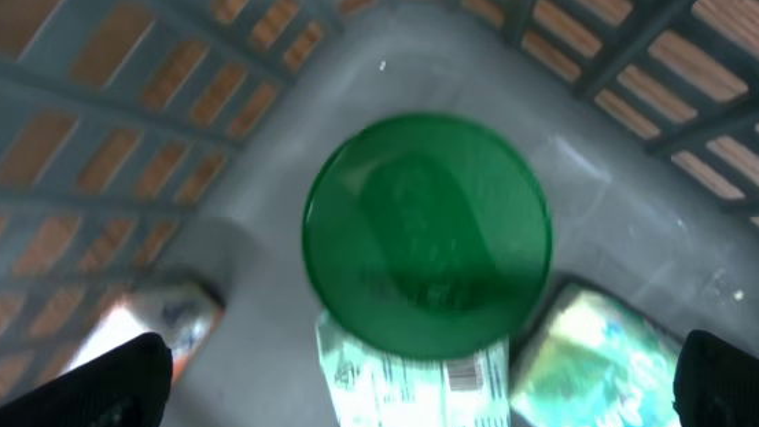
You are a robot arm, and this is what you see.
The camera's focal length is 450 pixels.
The distance separating the green lid at (430, 234) and the barcode at (464, 371) is roughly 9 centimeters.
The breadth of the green lid at (430, 234) is about 6 centimeters.
In camera coordinates, the barcode at (464, 371) has a depth of 18 centimeters.
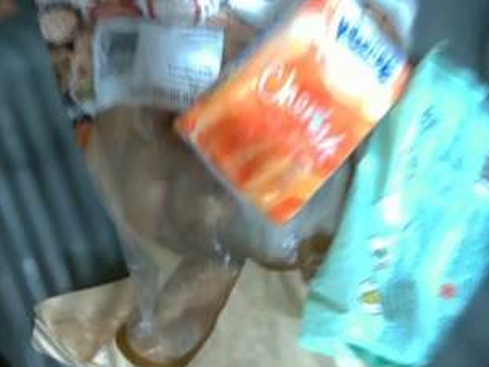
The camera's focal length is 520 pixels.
The breadth of the orange packet at (274, 129) is about 5 centimeters.
In camera coordinates, the orange packet at (274, 129) has a depth of 18 centimeters.
